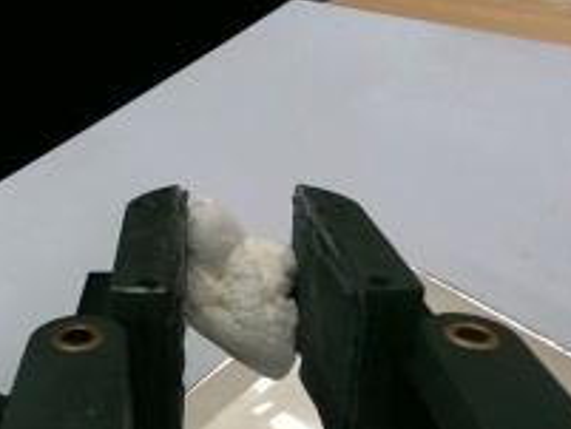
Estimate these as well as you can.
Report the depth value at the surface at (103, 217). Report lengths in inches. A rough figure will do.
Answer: roughly 17 in
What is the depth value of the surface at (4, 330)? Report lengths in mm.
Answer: roughly 355 mm
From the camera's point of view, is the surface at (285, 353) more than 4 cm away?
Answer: yes
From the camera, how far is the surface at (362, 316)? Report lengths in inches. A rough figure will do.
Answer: roughly 3 in
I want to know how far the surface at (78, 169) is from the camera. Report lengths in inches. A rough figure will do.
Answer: roughly 19 in
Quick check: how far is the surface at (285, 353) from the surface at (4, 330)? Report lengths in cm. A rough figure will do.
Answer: roughly 32 cm
